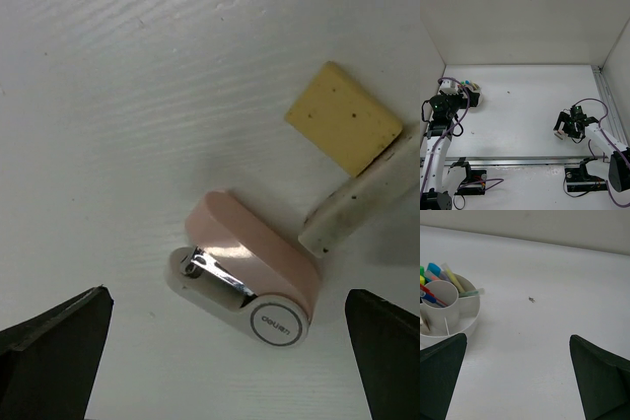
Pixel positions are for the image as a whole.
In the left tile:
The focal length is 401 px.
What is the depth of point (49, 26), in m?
0.159
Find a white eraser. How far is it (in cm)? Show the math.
Pixel: (371, 188)
Edges: (356, 177), (383, 209)
Size in pixels = sqrt((383 - 356)^2 + (209 - 177)^2) = 42 px
Physical size ≈ 1.4 cm
Distance from the camera = focal length * physical size / size in pixels = 401 * 1.4 / 42 = 13.4 cm
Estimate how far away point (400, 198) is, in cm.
14.3
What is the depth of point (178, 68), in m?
0.149
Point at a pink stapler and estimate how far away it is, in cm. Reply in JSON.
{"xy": [245, 276], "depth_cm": 15.4}
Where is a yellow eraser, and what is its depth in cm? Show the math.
Pixel: (343, 117)
Edges: (306, 87), (380, 152)
Size in pixels = sqrt((380 - 306)^2 + (152 - 87)^2) = 98 px
Physical size ≈ 3.2 cm
Distance from the camera = focal length * physical size / size in pixels = 401 * 3.2 / 98 = 13.1 cm
